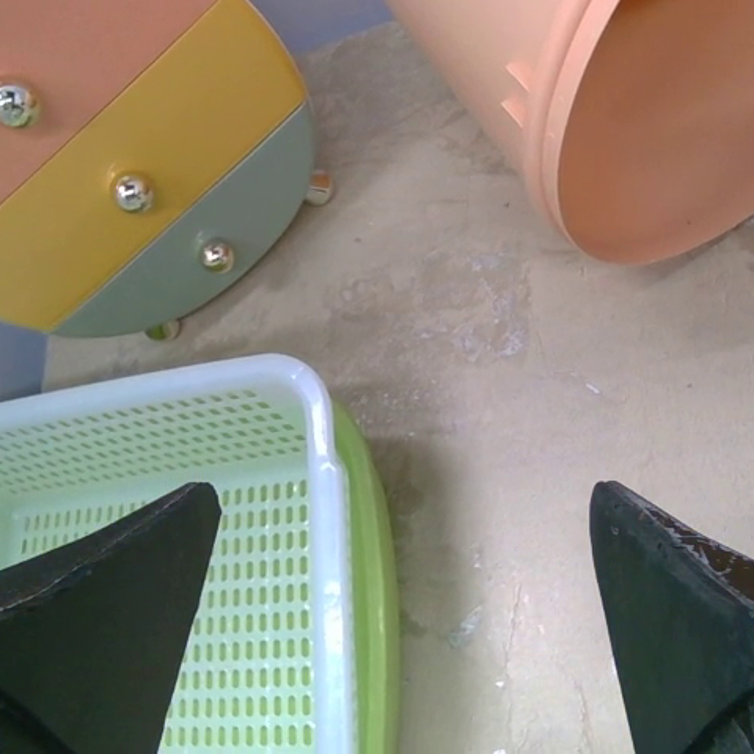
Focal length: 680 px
[request] Which is closest to the gripper fingers — the small drawer chest at pixel 63,157 or the green basket at pixel 80,472?
[reply] the small drawer chest
